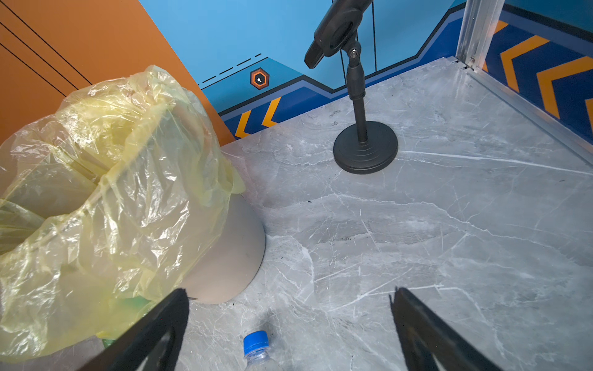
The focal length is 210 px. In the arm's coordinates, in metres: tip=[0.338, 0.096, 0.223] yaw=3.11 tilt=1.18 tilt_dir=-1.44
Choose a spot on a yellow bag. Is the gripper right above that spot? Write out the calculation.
Yellow bag: pixel (120, 181)
Where the gripper would land: (352, 335)
Offset right in the image: about -0.107 m
Offset up in the image: about 0.069 m
Image right, in the arm's axes = (cos(yaw), sin(yaw)) = (cos(3.11), sin(3.11)) = (-1.000, 0.032)
Image up, in the arm's axes = (-sin(yaw), cos(yaw)) = (-0.032, -1.000)
Move = offset right * image right + offset up * image up = -0.107 * (-1.000, 0.032) + 0.069 * (-0.032, -1.000) = (0.105, -0.072) m
Goal = tip + move = (0.338, 0.096) + (0.105, -0.072) = (0.443, 0.024) m
Distance to move = sqrt(0.105^2 + (-0.072)^2) = 0.127 m
Lined up (within 0.02 m)? 0.127 >= 0.02, so no
